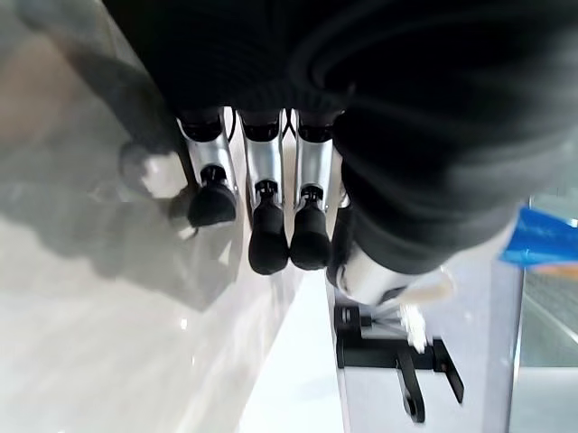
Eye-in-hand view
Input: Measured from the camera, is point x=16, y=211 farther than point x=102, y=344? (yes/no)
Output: No
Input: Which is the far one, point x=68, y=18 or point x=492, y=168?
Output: point x=68, y=18
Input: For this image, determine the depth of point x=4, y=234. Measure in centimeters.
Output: 6.5
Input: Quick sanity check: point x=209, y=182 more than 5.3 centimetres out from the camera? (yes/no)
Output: Yes
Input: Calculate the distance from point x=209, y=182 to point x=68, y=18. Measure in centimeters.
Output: 6.7
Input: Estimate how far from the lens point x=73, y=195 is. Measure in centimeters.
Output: 8.2
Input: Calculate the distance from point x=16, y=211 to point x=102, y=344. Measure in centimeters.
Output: 4.9
